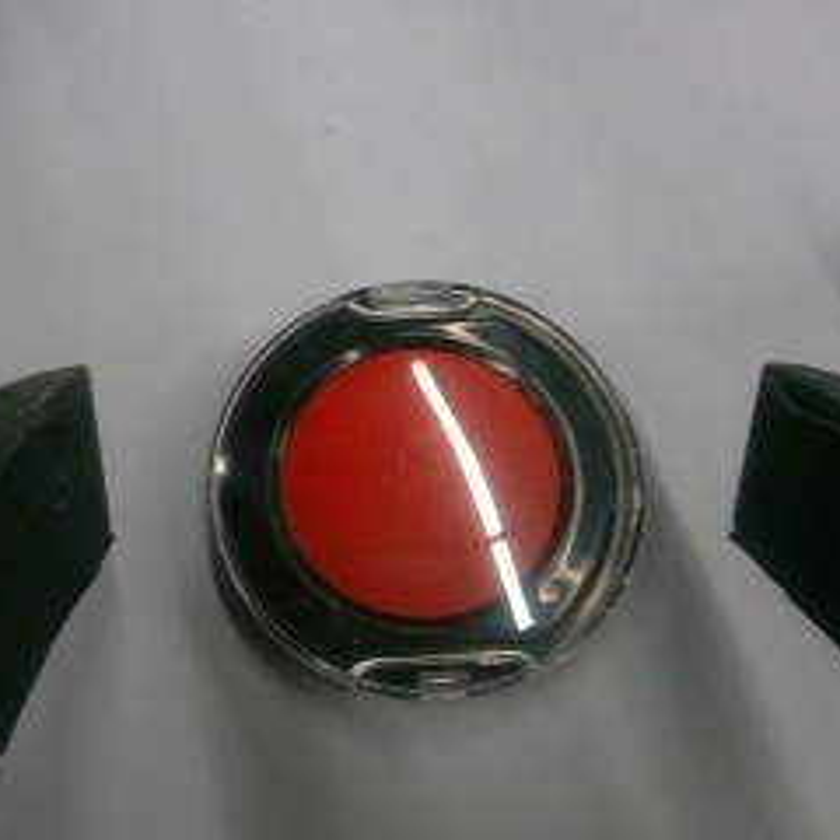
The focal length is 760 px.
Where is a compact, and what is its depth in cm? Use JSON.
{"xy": [425, 484], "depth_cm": 10.9}
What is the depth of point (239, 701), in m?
0.104
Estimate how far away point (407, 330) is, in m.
0.116
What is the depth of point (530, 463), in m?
0.110
